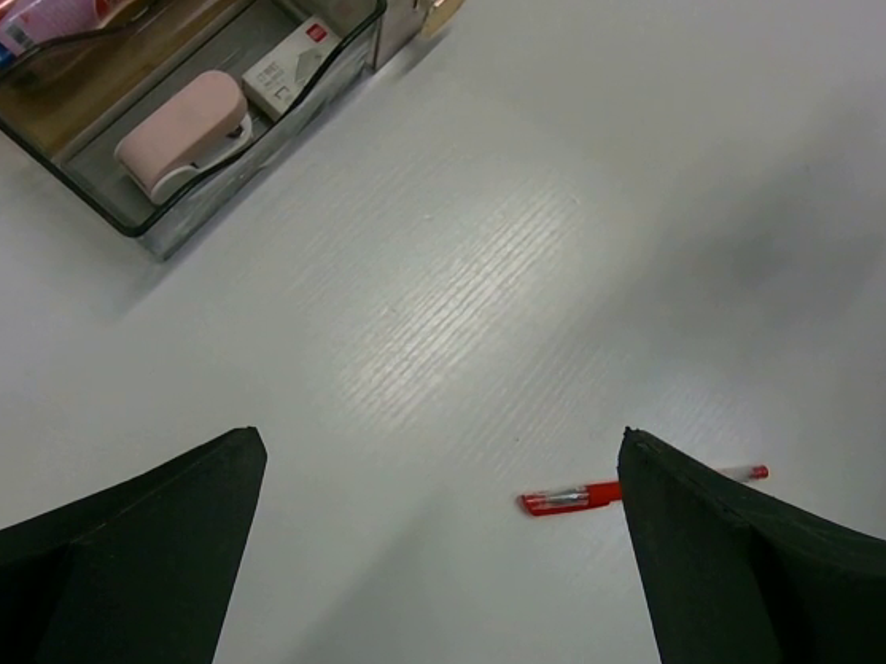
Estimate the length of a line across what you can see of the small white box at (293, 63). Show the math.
Real size ~ 5.5 cm
Opposite edges: (255, 102), (328, 29)
Size in the image = sqrt((328 - 255)**2 + (102 - 29)**2) = 103 px
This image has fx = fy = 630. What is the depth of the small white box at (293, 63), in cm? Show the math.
Depth = focal length * real size / size in the image = 630 * 5.5 / 103 = 33.6 cm
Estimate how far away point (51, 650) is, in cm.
7.5
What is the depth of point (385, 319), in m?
0.330
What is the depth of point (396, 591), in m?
0.313
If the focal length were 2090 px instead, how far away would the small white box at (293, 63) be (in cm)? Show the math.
Depth = focal length * real size / size in the image = 2090 * 5.5 / 103 = 111.6 cm
